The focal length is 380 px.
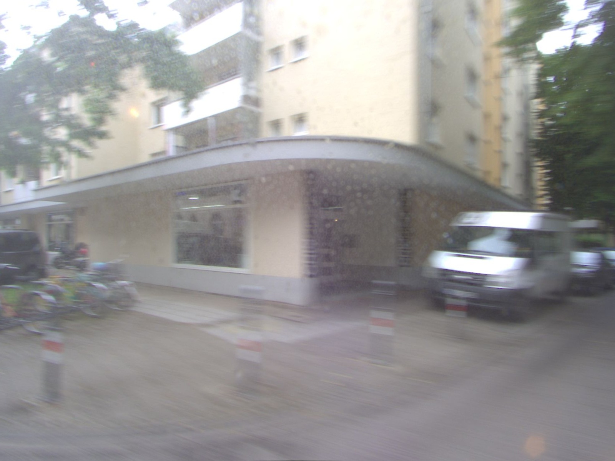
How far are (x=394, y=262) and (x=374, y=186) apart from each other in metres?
2.51

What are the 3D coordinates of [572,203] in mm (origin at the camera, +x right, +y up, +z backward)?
(18283, 1779, -26762)

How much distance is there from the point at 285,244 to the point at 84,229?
47.0 feet

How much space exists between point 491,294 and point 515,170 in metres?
21.2

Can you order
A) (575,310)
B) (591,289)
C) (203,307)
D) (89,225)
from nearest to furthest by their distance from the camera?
1. (203,307)
2. (575,310)
3. (591,289)
4. (89,225)

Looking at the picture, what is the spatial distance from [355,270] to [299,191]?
16.3 ft

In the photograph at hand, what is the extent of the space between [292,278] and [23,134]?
6.37 meters

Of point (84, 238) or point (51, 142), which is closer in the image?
point (51, 142)

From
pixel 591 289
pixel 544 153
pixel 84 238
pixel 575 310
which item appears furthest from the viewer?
pixel 544 153

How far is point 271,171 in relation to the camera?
8.73 m

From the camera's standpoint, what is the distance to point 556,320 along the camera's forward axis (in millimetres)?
8569

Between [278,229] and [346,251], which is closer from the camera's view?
[278,229]

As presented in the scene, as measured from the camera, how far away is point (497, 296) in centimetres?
752

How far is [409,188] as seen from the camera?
11315 millimetres

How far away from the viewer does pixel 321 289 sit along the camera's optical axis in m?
10.7

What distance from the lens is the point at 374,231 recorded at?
40.4 feet

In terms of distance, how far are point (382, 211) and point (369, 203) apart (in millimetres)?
522

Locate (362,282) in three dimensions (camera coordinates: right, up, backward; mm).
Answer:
(1818, -1657, -12511)

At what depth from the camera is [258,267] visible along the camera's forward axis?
9.34 m

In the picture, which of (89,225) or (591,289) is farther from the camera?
(89,225)

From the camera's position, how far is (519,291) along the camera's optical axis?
7582mm

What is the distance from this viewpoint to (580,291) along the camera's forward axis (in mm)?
12165

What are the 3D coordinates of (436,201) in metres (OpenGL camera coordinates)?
(4.45, 0.96, -13.26)
